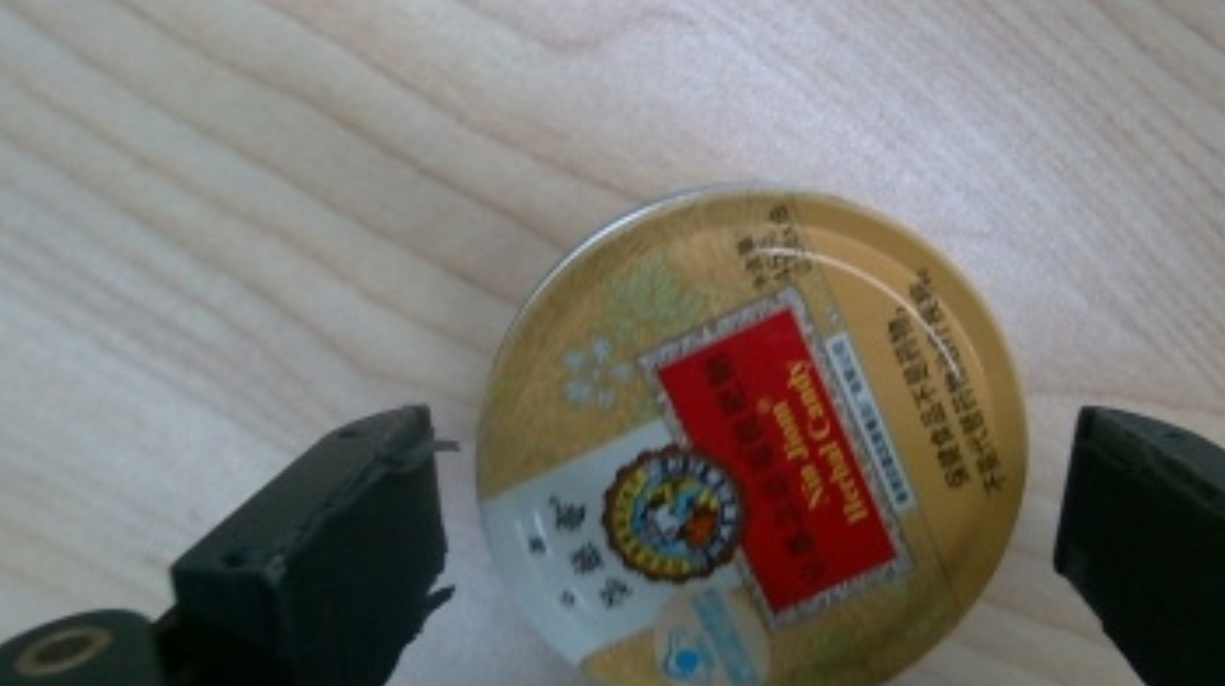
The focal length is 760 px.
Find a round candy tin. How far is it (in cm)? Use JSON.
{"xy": [754, 435], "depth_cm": 9.5}
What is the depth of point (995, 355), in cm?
9.5
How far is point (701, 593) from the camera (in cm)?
10.0
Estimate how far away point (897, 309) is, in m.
0.093
